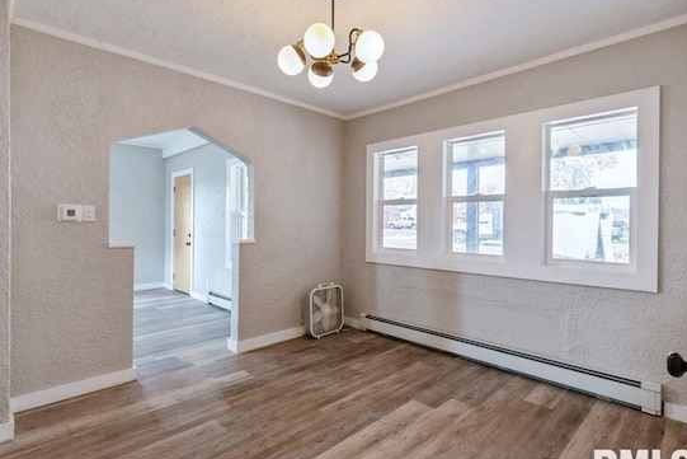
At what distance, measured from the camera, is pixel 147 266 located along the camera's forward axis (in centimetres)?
680

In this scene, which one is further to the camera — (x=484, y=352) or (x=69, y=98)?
(x=484, y=352)

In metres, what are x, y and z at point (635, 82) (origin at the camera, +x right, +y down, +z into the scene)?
(2.02, -1.02, 2.71)

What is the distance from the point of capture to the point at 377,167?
4.37 m

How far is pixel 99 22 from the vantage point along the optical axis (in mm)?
2434

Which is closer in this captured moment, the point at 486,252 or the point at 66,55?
the point at 66,55

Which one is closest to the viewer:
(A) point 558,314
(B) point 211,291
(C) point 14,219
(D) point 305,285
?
(C) point 14,219

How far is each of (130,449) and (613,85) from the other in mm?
3925

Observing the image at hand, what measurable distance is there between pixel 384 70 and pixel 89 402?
342 cm

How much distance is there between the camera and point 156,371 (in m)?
3.12

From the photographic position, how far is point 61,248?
2578 millimetres

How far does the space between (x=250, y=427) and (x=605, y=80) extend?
3.43m

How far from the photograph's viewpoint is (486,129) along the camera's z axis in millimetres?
3424

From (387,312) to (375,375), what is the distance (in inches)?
44.3

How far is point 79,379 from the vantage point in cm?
266

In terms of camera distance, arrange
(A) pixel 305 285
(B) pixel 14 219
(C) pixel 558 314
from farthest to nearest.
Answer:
1. (A) pixel 305 285
2. (C) pixel 558 314
3. (B) pixel 14 219

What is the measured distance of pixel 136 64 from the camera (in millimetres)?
2912

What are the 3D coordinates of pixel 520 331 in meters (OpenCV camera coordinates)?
(1.48, 0.86, 3.28)

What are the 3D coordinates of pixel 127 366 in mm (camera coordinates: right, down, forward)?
(-1704, 1079, 2909)

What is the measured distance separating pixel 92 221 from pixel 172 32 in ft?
4.89

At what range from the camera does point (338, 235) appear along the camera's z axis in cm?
466

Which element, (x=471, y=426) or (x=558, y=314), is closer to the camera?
(x=471, y=426)

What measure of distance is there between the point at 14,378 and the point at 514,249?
380 cm
